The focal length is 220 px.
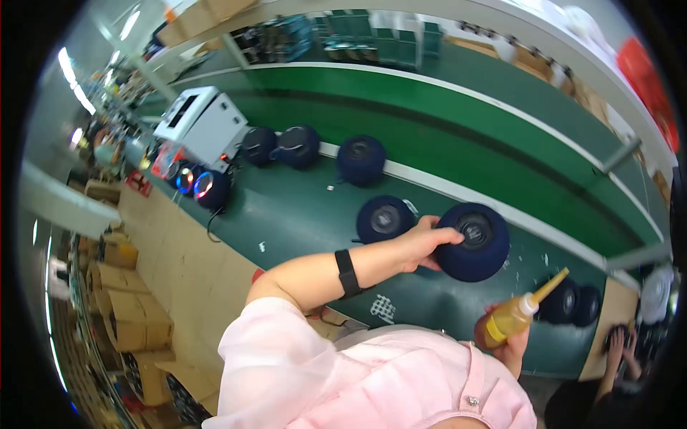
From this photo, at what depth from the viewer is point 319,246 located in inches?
23.19

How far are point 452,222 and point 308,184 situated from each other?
43.9 cm

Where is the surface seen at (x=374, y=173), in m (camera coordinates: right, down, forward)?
(0.056, -0.116, 0.577)

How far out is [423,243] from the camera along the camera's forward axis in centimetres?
29.6

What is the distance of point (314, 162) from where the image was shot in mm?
631

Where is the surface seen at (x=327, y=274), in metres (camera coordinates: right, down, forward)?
(-0.036, 0.079, 0.294)

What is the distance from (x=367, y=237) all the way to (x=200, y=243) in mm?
1605

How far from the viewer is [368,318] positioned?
1.653ft

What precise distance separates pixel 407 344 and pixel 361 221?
331mm

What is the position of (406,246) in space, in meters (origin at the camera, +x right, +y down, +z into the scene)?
(0.073, 0.041, 0.296)

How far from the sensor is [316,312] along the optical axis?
4.148 ft

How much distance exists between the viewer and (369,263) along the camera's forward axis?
0.294 metres

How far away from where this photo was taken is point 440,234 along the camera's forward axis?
29.7 cm

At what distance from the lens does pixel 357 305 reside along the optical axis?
20.34 inches

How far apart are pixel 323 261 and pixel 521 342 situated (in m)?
0.350

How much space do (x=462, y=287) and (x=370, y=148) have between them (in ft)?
1.412

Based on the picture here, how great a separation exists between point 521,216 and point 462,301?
0.274 meters

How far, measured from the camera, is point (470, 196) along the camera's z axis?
20.20 inches
